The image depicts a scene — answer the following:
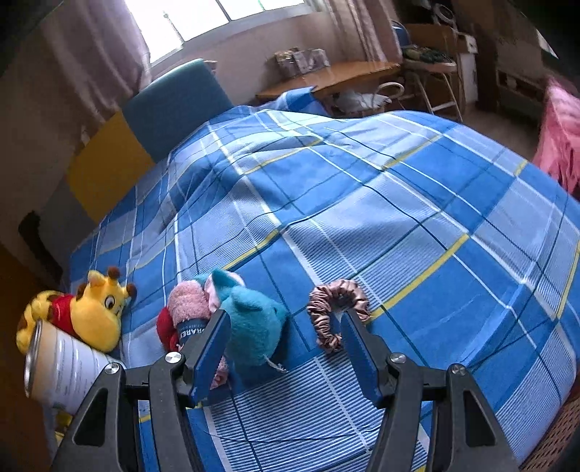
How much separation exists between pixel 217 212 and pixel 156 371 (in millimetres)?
341

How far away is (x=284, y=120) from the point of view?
0.523m

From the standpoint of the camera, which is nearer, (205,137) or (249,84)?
(205,137)

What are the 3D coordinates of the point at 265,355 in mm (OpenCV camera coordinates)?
(-16, 82, 166)

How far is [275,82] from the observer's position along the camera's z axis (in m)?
0.929

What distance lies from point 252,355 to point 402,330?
130 mm

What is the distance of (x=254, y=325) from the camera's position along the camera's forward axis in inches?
6.36

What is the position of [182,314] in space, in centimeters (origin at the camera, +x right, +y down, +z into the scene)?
(-10.8, 6.5, 21.1)

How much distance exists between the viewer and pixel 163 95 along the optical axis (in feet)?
1.901

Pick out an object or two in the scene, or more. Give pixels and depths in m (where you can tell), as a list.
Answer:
- wooden desk (326, 76): 0.697 m
- teal plush (254, 323): 0.162 m
- white can (65, 367)
- yellow plush (91, 312)

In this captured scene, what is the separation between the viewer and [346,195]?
0.928ft

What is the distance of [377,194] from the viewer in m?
0.263

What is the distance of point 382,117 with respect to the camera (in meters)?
0.376

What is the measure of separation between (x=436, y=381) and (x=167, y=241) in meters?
0.457

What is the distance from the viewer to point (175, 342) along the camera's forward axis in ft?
0.701

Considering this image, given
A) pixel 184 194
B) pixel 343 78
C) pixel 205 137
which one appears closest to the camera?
pixel 184 194

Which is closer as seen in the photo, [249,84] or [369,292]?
[369,292]

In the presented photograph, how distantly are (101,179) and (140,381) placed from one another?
93.5cm
